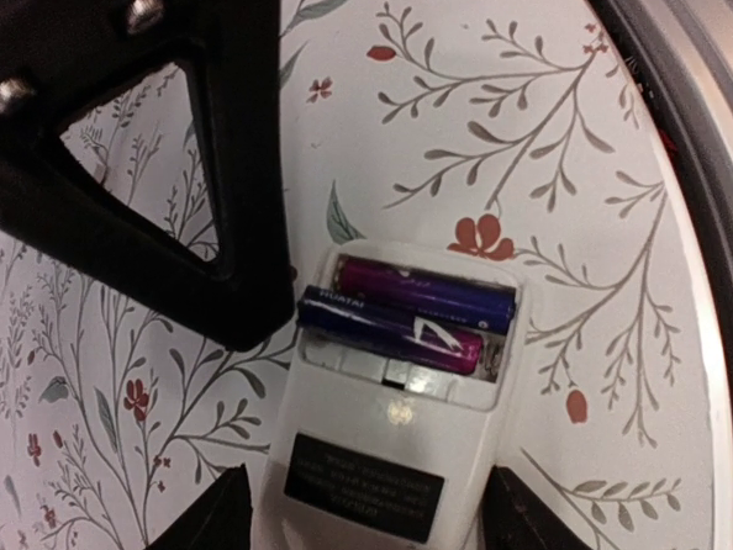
**Question:** I'd like the distance from the camera to point x=565, y=321.
**Answer:** ~9.8 cm

**Question:** How far does point x=480, y=280 lie from the point of view of this shot?
**Answer:** ~10.0 cm

**Question:** what depth is point x=194, y=533 at
**Answer:** ~6.3 cm

**Question:** Compute the depth of point x=617, y=232 in camera coordinates.
**Answer:** ~9.8 cm

**Question:** Point x=483, y=196 is how far from the camera?
**Answer:** ~11.3 cm

**Question:** Estimate the camera's range to point x=338, y=257.
**Answer:** ~10.9 cm

**Question:** Say the depth of point x=221, y=445.
**Answer:** ~12.2 cm

**Question:** Distance between point x=221, y=445 and point x=338, y=257 please
**Answer:** ~7.2 cm

